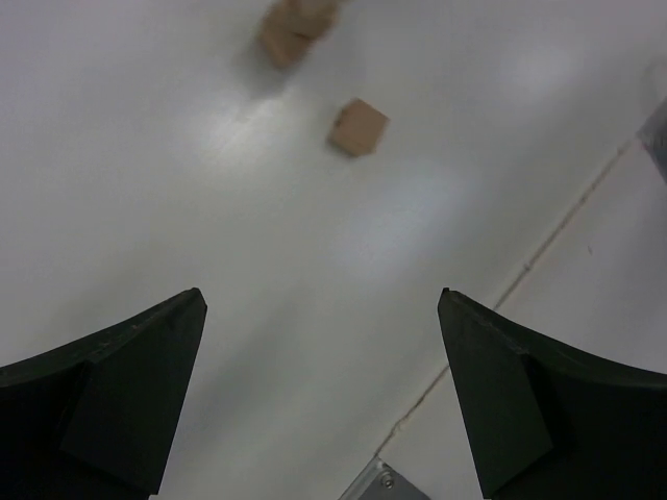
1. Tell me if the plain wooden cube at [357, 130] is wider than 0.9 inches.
Yep.
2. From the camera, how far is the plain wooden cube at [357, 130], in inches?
11.8
